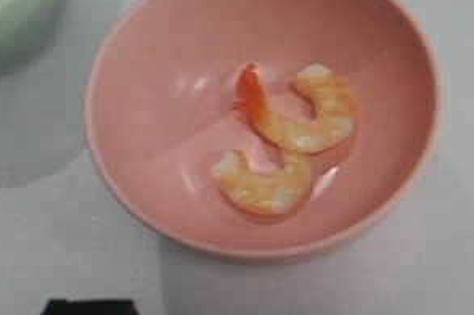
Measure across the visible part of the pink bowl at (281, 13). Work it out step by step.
Physical size: about 13.1 cm
Opposite edges: (87, 108), (437, 108)
Size in the image = 437 - 87 = 350 px
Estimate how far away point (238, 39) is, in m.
0.345
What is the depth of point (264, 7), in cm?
33.9
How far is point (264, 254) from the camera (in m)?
0.262
